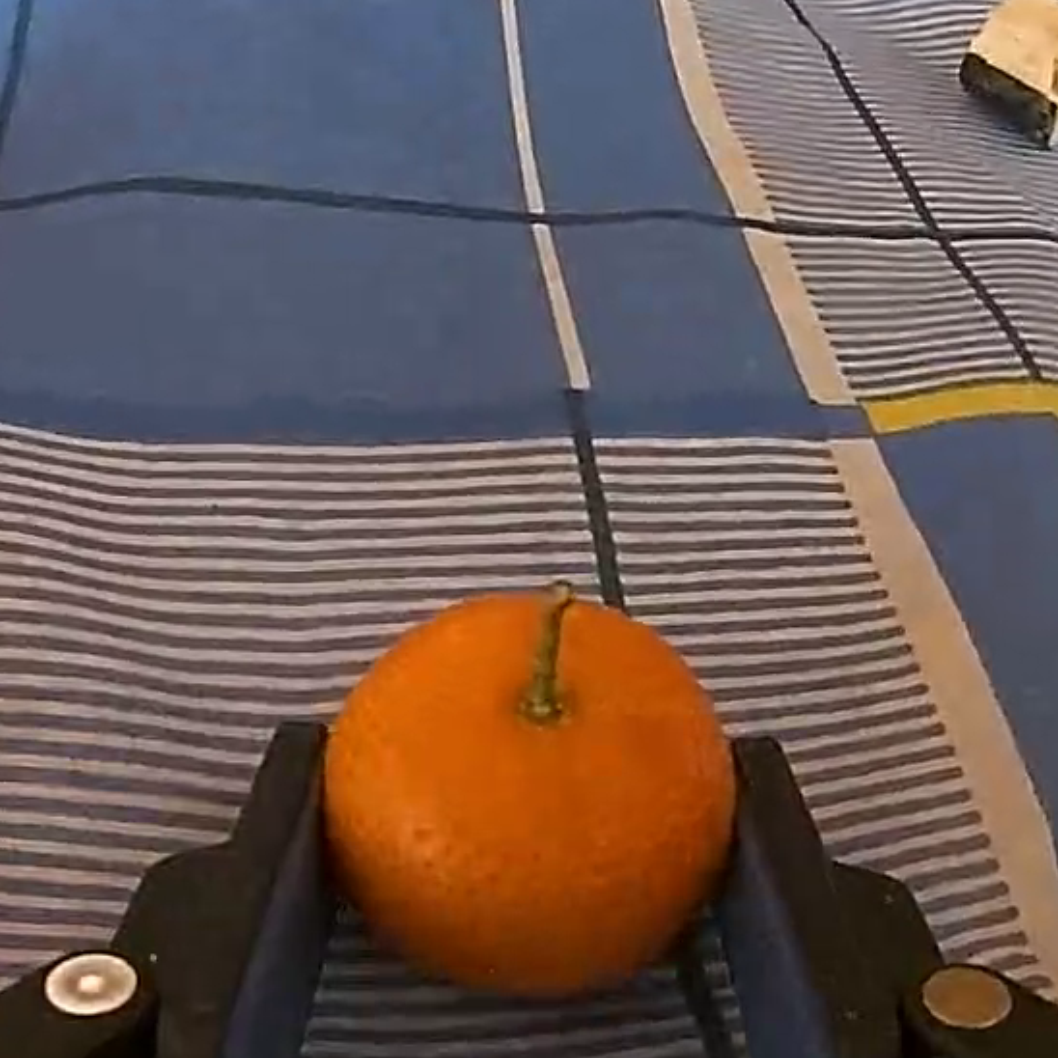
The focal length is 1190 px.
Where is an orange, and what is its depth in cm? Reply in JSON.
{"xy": [529, 788], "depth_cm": 9.3}
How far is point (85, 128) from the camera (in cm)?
19.1
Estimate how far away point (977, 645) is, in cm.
14.4
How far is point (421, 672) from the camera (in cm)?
10.1
